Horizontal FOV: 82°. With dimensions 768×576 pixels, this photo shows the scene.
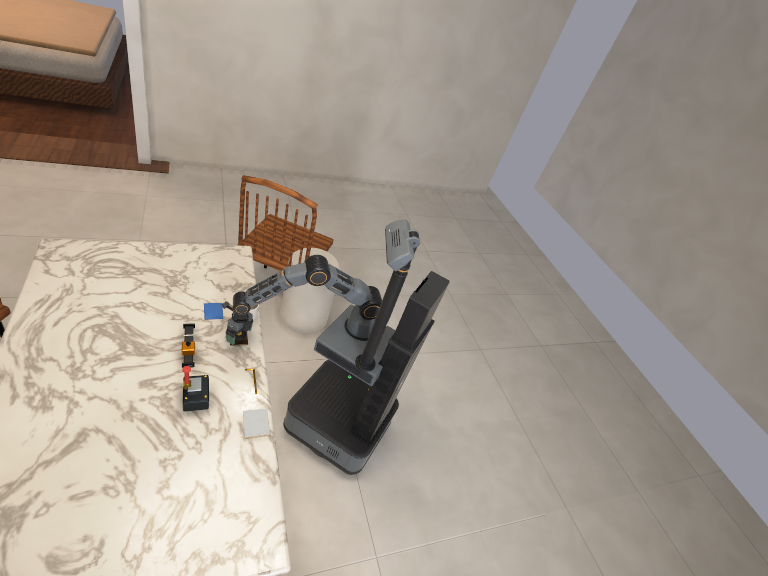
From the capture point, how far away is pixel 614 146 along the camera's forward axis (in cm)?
487.7

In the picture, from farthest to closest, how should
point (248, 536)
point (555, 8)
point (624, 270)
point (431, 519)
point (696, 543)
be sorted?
1. point (624, 270)
2. point (555, 8)
3. point (696, 543)
4. point (431, 519)
5. point (248, 536)

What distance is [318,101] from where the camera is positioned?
4.10 m

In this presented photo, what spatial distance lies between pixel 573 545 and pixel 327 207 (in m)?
3.29

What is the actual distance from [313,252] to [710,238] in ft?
11.71

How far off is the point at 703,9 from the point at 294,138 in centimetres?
395.0

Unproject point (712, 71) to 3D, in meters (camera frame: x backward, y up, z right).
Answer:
(-3.944, 1.941, 2.945)

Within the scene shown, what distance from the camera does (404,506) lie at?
233.7cm

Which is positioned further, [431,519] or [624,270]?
[624,270]

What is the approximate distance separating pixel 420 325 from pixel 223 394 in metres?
0.81

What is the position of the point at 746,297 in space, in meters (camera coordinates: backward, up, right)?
(-3.697, -0.080, 3.046)

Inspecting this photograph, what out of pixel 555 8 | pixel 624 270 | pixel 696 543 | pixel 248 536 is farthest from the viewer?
pixel 624 270

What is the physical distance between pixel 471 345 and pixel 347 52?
9.030ft

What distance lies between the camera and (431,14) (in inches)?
151.77

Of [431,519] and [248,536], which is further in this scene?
[431,519]

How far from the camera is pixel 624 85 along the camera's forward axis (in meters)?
4.76

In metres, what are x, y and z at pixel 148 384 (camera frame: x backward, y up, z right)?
(-1.663, -0.365, -0.890)

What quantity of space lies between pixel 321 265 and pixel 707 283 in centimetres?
390.3

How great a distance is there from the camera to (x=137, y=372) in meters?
1.69

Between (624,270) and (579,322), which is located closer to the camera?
(579,322)

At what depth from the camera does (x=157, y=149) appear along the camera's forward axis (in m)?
4.00

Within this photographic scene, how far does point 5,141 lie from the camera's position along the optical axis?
3668 millimetres

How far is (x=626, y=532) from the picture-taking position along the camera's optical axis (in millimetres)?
2576
